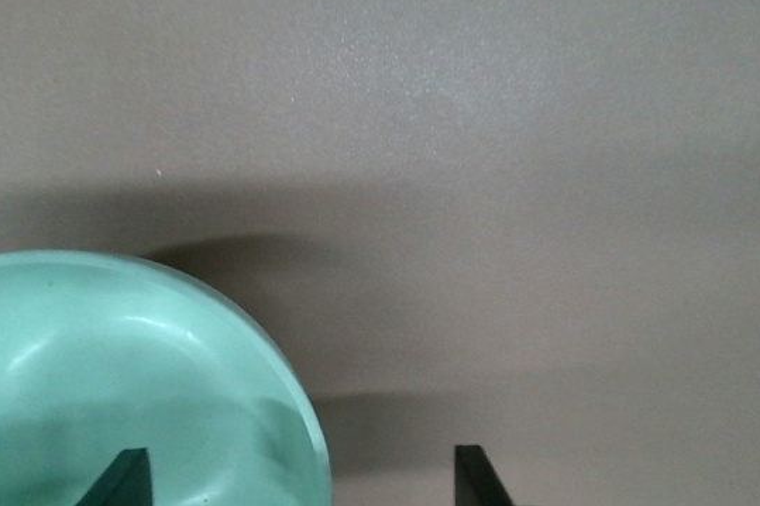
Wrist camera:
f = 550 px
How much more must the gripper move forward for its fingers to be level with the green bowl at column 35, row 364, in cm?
1.8 cm
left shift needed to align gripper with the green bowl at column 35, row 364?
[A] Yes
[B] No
A
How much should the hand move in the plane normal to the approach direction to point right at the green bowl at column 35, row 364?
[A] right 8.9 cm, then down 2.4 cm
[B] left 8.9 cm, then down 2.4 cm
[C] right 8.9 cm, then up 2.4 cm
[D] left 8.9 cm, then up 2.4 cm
D
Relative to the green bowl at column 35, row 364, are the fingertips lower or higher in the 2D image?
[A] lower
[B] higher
A
